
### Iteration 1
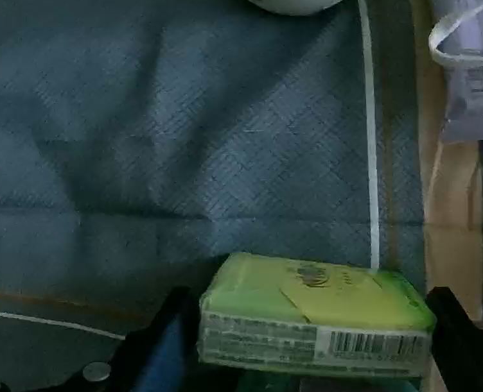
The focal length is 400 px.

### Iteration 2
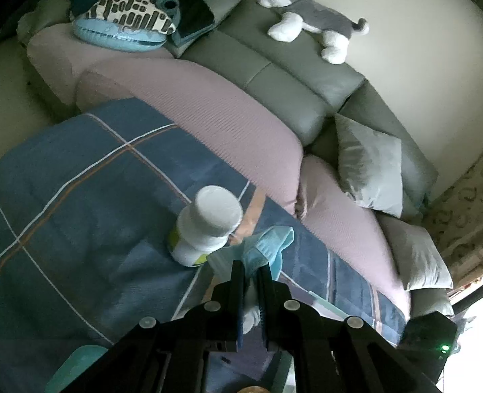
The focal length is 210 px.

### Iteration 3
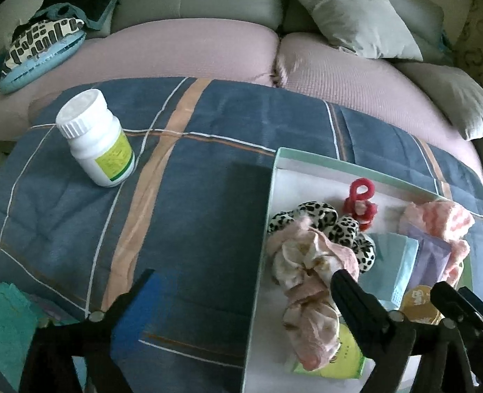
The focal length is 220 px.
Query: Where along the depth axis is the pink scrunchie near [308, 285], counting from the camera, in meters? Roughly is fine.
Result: 0.12 meters
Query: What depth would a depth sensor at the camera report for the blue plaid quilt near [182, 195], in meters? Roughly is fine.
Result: 0.20 meters
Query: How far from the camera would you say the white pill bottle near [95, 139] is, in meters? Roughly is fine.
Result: 0.15 meters
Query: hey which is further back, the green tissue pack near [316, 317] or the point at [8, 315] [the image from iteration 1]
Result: the point at [8, 315]
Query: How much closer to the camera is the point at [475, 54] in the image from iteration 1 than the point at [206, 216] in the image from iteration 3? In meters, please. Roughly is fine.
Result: 0.08 meters
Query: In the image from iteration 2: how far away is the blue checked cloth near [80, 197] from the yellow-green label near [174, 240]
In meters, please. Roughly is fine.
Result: 0.13 meters
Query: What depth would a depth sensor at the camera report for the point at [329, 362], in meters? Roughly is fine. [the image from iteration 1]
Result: 0.09 meters
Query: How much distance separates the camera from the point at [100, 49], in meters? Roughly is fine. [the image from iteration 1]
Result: 0.14 meters
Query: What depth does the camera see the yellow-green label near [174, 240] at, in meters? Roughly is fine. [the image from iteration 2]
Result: 0.21 meters
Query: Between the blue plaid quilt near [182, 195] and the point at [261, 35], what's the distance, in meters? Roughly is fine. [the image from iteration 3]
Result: 0.62 meters
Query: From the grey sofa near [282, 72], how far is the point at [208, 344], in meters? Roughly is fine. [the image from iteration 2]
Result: 0.99 meters
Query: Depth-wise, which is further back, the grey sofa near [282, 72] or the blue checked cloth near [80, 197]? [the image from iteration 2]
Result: the grey sofa
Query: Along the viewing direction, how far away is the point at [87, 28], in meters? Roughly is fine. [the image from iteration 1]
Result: 0.14 meters
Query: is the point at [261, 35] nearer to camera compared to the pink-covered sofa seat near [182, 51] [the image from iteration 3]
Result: no
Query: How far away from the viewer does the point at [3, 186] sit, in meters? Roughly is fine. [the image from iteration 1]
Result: 0.14 meters
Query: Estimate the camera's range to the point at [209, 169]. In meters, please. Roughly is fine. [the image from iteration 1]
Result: 0.14 meters
